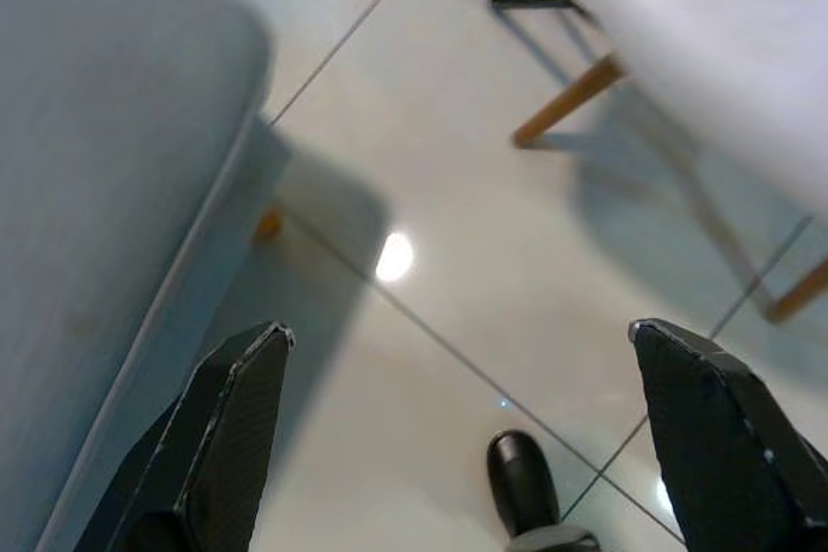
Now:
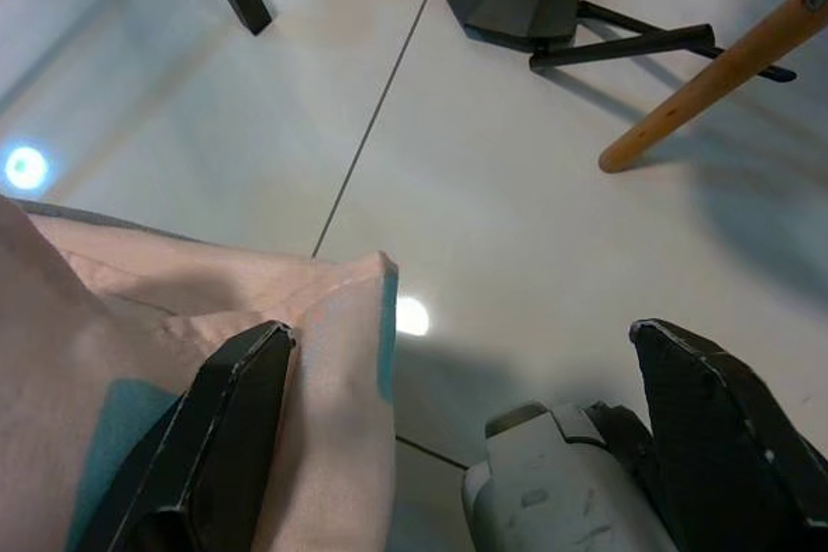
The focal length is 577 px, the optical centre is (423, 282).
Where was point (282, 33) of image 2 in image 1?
out of view
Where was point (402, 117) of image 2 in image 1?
[388, 15]
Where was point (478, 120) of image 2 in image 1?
[440, 33]
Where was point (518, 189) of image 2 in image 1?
[451, 89]
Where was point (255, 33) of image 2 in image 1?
out of view
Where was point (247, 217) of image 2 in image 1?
hidden
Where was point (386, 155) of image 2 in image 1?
[368, 40]
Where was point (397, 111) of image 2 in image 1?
[386, 11]
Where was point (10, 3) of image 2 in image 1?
out of view
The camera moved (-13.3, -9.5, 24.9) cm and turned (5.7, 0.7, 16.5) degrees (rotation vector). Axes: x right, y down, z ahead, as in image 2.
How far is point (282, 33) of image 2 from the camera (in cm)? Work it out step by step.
Same point in image 1: out of view, so can't triangulate
Depth ≈ 64.4 cm
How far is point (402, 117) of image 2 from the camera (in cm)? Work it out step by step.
Same point in image 1: (388, 15)
Lens distortion: small
Corrected for the turn = (388, 15) rotated by (-5.7, -0.7, -16.5) degrees = (319, 102)
Disparity in x = 319 − 402 = -83 px
Pixels from centre = 319 − 423 = -104 px
Depth = (focal length × move right − pixels from centre × move ahead) / disparity = (577 × (-13.3) − (-104) × 24.9) / (-83) = (-7674.1 − (-2589.6)) / (-83) = -5084.5 / (-83) = 61.3 cm
